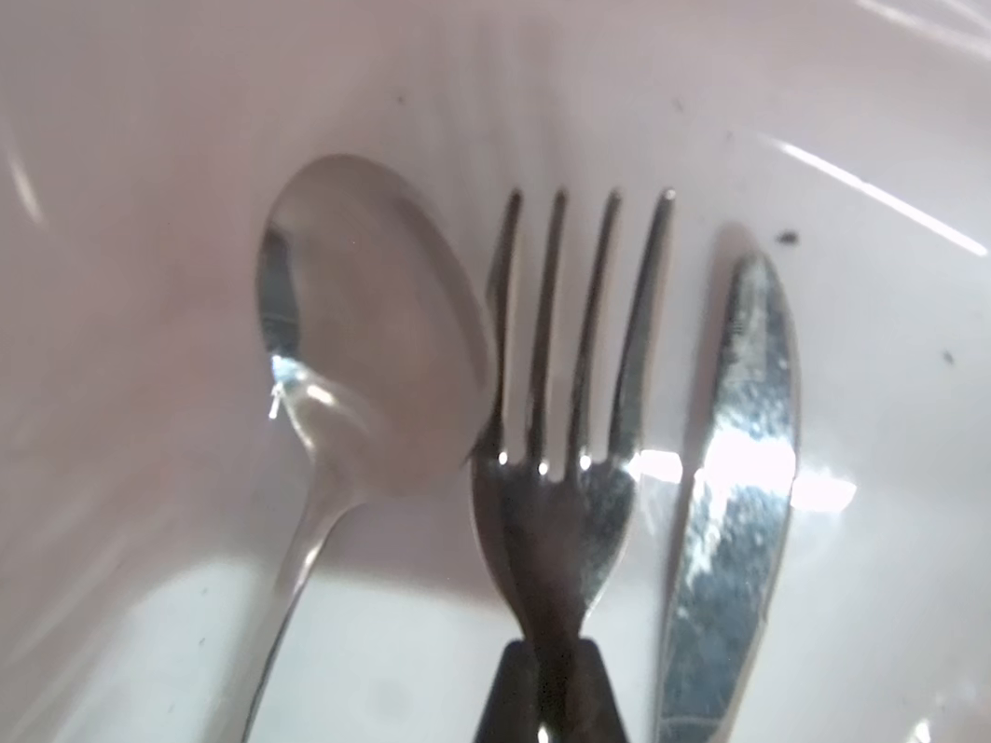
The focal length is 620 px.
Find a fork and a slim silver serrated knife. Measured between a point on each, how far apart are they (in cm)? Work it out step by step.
Fork: pixel (550, 514), depth ≈ 8.8 cm
Slim silver serrated knife: pixel (736, 517), depth ≈ 10.4 cm
Offset in the image plane ≈ 3.1 cm
Depth offset = 10.4 - 8.8 = 1.6 cm
Total distance = √(offset in the image plane² + depth offset²) = √(3.1² + 1.6²) = 3.5 cm
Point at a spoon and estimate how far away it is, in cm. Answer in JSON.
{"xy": [376, 336], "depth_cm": 8.6}
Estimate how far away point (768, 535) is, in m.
0.105
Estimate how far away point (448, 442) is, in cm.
9.0
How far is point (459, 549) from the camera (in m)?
0.102
